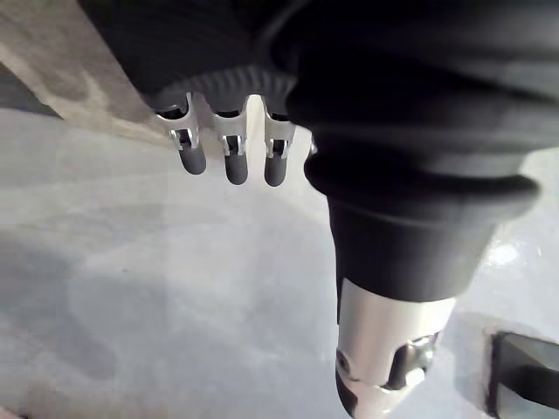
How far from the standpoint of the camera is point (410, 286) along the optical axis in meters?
0.05

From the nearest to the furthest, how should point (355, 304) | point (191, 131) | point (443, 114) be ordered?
1. point (443, 114)
2. point (355, 304)
3. point (191, 131)

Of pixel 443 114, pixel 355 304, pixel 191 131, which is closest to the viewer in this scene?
pixel 443 114

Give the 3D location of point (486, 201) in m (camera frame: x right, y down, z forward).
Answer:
(0.034, -0.003, 0.045)

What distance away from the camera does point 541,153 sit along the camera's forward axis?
0.761 feet

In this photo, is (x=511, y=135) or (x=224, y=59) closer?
(x=511, y=135)

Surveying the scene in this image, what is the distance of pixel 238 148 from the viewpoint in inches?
5.83

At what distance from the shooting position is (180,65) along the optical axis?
2.85 inches

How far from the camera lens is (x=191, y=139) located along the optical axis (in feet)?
0.49

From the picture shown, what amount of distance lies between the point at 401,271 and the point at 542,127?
33mm

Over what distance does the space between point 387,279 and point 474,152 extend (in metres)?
0.03

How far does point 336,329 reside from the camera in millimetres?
180

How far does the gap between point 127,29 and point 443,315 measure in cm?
10.0

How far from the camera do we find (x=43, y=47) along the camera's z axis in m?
0.12

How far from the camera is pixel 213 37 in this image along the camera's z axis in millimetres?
61

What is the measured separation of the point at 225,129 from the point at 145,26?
2.69 inches

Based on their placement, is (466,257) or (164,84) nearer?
(466,257)

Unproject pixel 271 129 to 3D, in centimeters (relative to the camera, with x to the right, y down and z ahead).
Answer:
(-0.8, -4.5, 13.4)

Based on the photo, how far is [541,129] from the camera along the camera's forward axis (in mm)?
41

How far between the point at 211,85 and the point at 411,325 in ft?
0.28

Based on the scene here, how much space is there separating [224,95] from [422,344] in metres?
0.09

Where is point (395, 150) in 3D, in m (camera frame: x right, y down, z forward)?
(0.019, -0.012, 0.047)

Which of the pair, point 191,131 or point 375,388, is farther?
point 191,131
